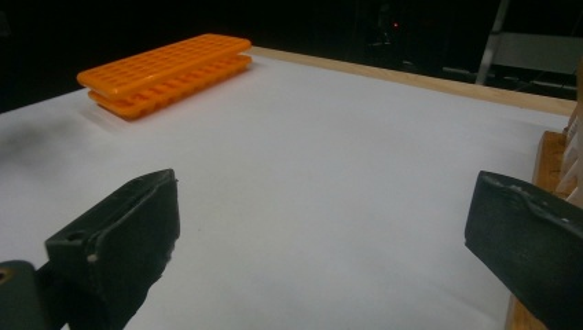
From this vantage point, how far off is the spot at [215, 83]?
Roughly 48.5 cm.
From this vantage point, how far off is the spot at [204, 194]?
Roughly 26.8 cm.
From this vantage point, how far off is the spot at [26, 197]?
Roughly 28.6 cm.
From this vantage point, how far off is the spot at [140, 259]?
Roughly 6.8 cm.
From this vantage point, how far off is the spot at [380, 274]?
Roughly 19.1 cm.
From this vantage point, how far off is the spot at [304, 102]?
Roughly 40.4 cm.
